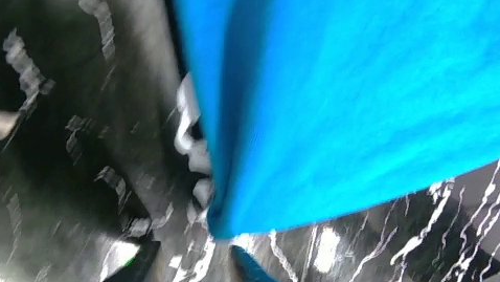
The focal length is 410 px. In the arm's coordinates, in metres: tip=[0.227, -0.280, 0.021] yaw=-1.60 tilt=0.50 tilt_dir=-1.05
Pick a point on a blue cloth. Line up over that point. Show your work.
Blue cloth: at (362, 76)
Going straight down, the gripper lands at: (182, 237)
Gap right in the picture ≈ 0.066 m
Gap up in the picture ≈ 0.057 m
Picture right, in the arm's axes = (cos(yaw), sin(yaw)) = (cos(-1.60), sin(-1.60)) = (-0.029, -1.000)
Picture up, in the arm's axes = (-sin(yaw), cos(yaw)) = (1.000, -0.029)
Move = gap right * picture right + gap up * picture up = 0.066 * (-0.029, -1.000) + 0.057 * (1.000, -0.029) = (0.055, -0.068) m
New position = tip + move = (0.227, -0.280) + (0.055, -0.068) = (0.282, -0.348) m
Length of the move = sqrt(0.055^2 + (-0.068)^2) = 0.087 m
Lined up to begin with (within 0.02 m)? 0.087 >= 0.02, so no
